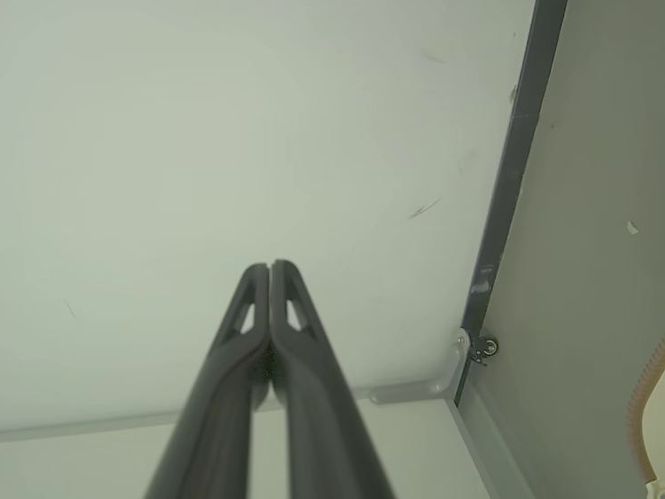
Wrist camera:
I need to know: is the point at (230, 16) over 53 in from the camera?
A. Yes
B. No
B
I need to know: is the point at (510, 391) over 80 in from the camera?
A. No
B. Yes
A
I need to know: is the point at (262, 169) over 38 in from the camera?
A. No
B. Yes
A
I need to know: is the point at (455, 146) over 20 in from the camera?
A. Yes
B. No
A
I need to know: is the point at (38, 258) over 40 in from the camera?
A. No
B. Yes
A
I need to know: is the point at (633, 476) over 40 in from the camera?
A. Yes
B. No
B
